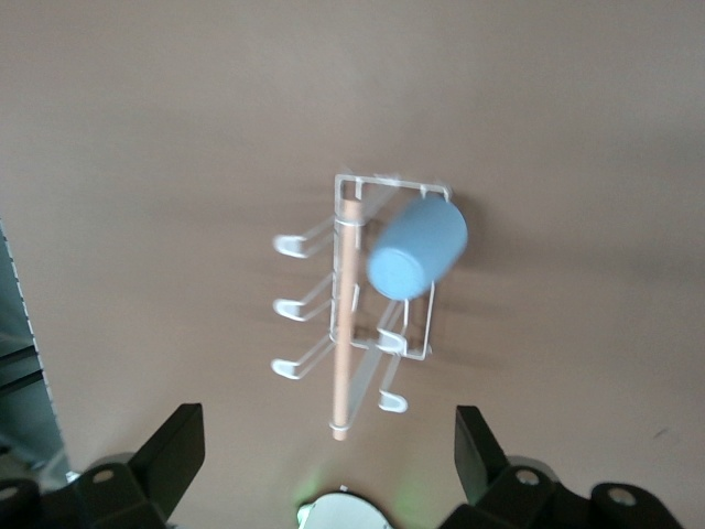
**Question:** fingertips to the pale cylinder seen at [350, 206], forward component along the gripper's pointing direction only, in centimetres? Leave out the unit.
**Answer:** 19.4

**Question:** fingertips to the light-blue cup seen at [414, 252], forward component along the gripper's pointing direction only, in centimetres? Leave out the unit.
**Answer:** 20.7

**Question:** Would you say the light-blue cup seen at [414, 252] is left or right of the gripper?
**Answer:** right

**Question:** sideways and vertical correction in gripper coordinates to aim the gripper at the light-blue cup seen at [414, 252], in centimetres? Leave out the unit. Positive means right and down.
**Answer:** [6.0, -5.8]

